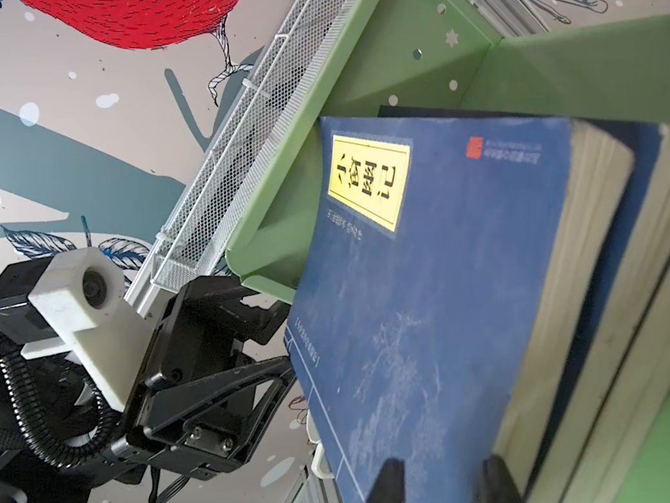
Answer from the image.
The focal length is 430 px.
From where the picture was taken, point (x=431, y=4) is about 0.245 meters away.
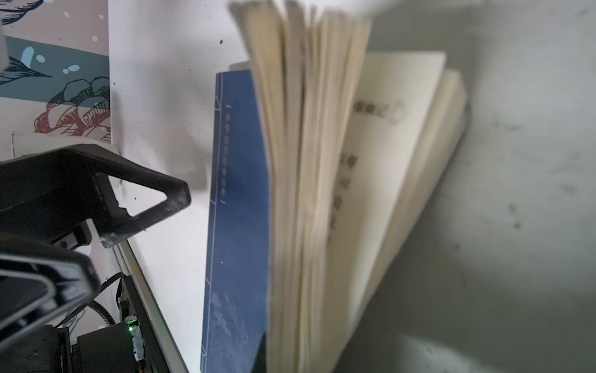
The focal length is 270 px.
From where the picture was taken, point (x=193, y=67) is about 0.177 meters away.
